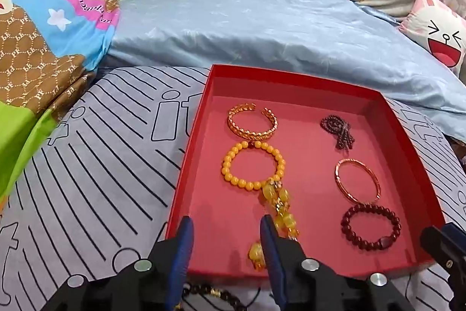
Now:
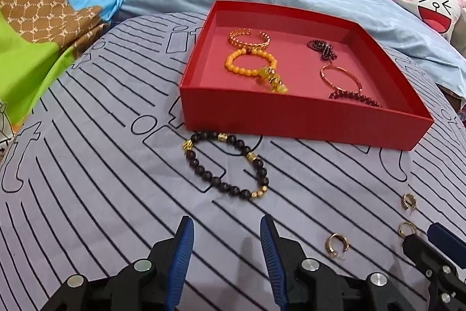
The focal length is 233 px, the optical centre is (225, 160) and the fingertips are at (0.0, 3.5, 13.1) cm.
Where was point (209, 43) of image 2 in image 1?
[204, 127]
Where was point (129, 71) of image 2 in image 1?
[108, 168]
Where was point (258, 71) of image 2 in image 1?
[262, 185]
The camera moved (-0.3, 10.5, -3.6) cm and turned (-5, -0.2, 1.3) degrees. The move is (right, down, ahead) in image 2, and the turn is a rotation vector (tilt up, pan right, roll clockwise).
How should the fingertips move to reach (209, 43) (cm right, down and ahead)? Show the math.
In image 1: (204, 127)
Lens distortion: too large to triangulate
Depth by eye: about 28.7 cm
Right of the camera: about -2.2 cm
Down from the camera: about -15.9 cm
Offset = (right, down, depth) - fingertips = (-2.2, -15.9, 28.7) - (0.0, 3.5, 13.1) = (-2.2, -19.4, 15.6) cm
If I closed now, would that point be between the fingertips? no
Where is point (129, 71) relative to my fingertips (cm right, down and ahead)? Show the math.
In image 1: (108, 168)
Lens distortion: too large to triangulate
Depth by eye: about 26.4 cm
Right of the camera: about -12.3 cm
Down from the camera: about -11.4 cm
Offset = (right, down, depth) - fingertips = (-12.3, -11.4, 26.4) - (0.0, 3.5, 13.1) = (-12.3, -14.9, 13.3) cm
If I closed now, would that point be between the fingertips? no
